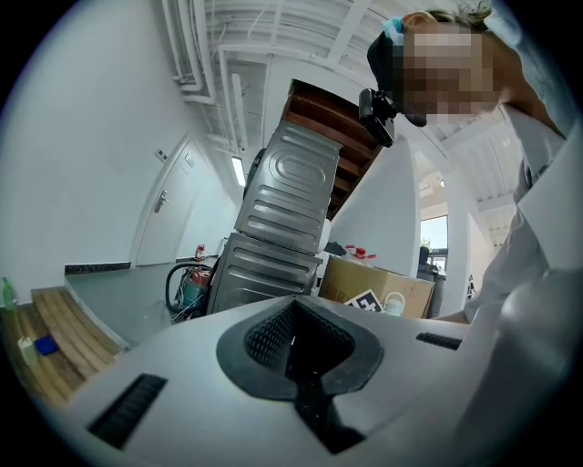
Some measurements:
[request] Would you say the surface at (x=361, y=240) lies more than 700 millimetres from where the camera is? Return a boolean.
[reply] true
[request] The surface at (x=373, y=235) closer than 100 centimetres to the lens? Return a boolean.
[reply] false
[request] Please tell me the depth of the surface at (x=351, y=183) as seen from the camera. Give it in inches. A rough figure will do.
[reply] 76 inches, roughly.
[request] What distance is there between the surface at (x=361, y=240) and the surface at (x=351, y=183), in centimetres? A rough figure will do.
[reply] Roughly 88 centimetres in a straight line.
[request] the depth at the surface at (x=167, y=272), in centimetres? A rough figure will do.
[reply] Maybe 170 centimetres.
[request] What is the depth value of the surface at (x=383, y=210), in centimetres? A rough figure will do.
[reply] Its depth is about 136 centimetres.
